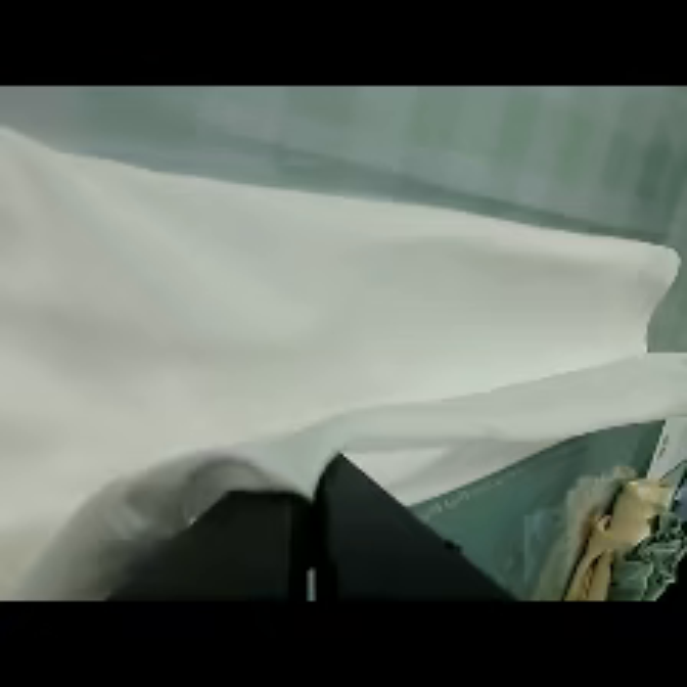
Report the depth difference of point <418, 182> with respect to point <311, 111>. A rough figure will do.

I'd say 6 centimeters.

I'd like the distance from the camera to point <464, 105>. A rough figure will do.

That's 36 centimeters.

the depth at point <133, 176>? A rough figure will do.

I'd estimate 23 centimeters.

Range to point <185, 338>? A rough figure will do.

I'd say 27 centimeters.

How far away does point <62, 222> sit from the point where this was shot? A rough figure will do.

Somewhere near 22 centimeters.

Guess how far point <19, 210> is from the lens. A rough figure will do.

It's about 21 centimeters away.

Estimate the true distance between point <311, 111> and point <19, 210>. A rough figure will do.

roughly 12 centimeters

